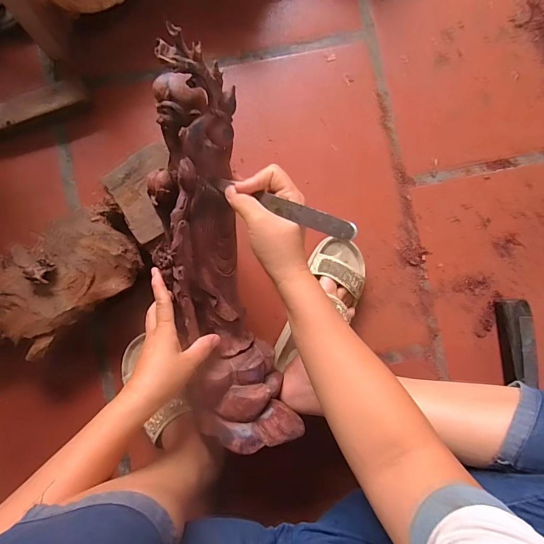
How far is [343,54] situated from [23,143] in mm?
524

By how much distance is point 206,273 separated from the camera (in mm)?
415

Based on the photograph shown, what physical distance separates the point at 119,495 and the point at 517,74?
0.758m

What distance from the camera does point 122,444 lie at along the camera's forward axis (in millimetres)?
336

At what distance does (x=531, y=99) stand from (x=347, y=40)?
308mm

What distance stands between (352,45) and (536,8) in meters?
0.298

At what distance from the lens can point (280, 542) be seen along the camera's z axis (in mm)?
384

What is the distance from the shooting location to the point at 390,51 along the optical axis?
57.9cm

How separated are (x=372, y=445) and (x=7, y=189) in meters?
0.627

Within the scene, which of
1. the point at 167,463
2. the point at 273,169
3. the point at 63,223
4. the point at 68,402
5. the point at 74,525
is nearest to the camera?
the point at 74,525

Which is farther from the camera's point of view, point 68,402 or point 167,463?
point 68,402

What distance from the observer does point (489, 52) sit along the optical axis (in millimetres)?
570

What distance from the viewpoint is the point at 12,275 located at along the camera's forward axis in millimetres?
474

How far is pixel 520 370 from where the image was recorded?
1.757 ft

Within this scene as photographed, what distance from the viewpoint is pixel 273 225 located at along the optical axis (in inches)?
13.51

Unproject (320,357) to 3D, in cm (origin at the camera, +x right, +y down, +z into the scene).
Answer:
(4.6, 8.1, 33.8)

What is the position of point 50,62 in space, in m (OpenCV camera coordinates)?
(-0.350, -0.330, 0.563)

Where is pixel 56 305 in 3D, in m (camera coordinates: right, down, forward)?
(-0.282, 0.044, 0.467)

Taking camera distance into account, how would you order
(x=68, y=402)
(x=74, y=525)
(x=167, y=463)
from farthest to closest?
(x=68, y=402), (x=167, y=463), (x=74, y=525)

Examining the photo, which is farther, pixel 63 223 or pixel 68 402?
pixel 68 402

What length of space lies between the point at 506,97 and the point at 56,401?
2.768 feet

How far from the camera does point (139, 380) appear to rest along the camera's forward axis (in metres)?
0.364

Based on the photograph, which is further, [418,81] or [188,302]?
[418,81]
